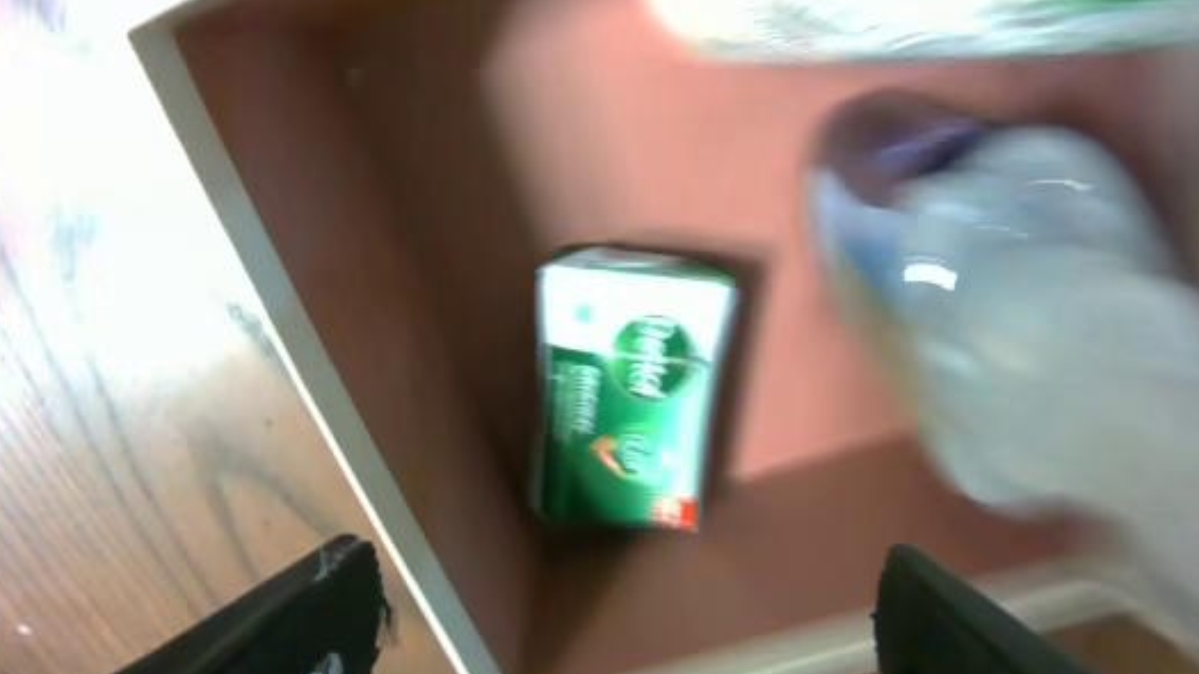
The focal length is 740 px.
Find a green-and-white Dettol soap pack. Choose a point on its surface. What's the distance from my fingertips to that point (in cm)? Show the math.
Where the fingertips would meet: pixel (617, 602), depth ~ 9.5 cm
Green-and-white Dettol soap pack: pixel (638, 307), depth ~ 21.7 cm
Forward = object depth - fingertip depth = 21.7 - 9.5 = 12.2 cm
Right of the fingertips ~ 0.6 cm
Down from the fingertips ~ -4.2 cm
Distance = sqrt(forward**2 + right**2 + down**2) = sqrt(12.2**2 + 0.6**2 + (-4.2)**2) = 12.9 cm
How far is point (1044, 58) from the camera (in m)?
0.216
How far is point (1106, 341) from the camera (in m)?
0.120
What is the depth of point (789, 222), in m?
0.236
